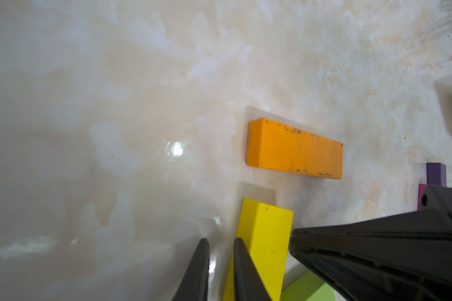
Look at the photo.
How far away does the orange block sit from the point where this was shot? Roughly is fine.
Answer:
116 mm.
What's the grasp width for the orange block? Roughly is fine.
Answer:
28 mm.
